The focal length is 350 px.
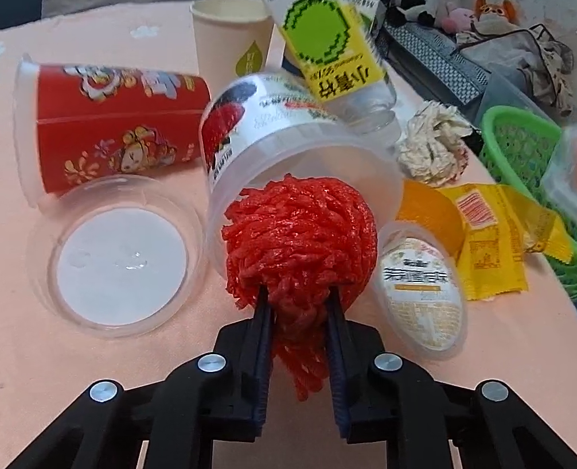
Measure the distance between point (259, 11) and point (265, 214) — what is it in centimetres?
22.3

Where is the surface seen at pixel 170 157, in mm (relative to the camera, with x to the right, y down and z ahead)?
(-71, -46, 201)

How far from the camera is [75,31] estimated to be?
0.360m

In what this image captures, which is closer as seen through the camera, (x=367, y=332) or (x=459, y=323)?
(x=367, y=332)

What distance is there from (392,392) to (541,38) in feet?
3.848

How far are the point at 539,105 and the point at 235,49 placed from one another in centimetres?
103.1

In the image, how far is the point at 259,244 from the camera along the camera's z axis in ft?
0.379

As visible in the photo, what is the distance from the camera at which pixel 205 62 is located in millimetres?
249

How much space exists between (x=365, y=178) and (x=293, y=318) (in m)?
0.069

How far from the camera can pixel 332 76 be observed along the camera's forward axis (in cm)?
22.6

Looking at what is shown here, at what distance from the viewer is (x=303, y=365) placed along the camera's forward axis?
11.7 centimetres

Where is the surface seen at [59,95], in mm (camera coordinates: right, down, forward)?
(-116, -68, 141)

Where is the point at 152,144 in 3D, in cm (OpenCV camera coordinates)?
(-7.7, -4.9, 18.4)

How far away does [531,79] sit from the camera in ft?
2.581

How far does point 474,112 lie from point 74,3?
1288 mm

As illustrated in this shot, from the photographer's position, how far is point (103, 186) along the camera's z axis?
0.198 metres

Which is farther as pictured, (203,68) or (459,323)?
(203,68)

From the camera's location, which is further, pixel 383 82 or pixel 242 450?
pixel 383 82

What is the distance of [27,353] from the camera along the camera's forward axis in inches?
5.13

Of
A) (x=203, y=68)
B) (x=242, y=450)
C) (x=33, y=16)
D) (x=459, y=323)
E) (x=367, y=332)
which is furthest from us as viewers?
(x=33, y=16)

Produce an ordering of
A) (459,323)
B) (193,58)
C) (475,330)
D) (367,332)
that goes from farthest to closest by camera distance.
1. (193,58)
2. (475,330)
3. (459,323)
4. (367,332)

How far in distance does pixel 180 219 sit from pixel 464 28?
1198 millimetres

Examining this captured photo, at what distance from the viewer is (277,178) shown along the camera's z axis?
13.2 centimetres
